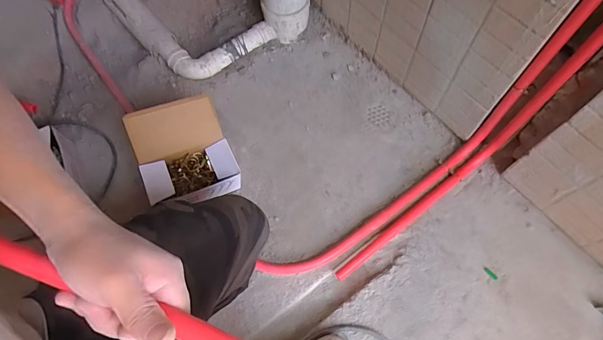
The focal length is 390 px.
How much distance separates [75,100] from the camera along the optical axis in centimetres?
93.8

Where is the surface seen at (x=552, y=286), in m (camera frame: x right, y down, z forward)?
(0.487, 0.227, 0.761)

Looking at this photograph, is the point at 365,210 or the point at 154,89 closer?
the point at 365,210

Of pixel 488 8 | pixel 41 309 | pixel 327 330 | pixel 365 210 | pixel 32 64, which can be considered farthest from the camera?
pixel 32 64

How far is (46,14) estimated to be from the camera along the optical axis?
991mm

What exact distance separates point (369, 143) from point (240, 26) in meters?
0.447

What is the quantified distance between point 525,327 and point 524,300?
0.161 feet

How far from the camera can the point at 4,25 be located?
1.021 metres

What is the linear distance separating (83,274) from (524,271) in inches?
30.99

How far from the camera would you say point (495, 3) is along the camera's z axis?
0.605 meters

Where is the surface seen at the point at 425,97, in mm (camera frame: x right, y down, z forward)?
(280, -163, 885)

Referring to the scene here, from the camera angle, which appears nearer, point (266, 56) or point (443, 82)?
point (443, 82)

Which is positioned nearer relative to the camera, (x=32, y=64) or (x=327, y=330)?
(x=327, y=330)

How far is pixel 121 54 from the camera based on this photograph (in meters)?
0.983

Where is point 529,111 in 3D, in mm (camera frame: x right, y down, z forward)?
(415, -105, 712)

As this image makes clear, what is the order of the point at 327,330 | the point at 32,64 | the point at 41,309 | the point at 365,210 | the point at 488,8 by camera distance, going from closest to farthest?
the point at 41,309 < the point at 488,8 < the point at 327,330 < the point at 365,210 < the point at 32,64

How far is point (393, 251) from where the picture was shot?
2.653 feet

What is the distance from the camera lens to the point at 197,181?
815mm

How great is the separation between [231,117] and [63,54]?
44.3 centimetres

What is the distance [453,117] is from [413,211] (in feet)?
0.737

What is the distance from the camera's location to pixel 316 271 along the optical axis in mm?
781

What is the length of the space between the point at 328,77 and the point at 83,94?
1.941 ft

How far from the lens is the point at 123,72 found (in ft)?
3.167
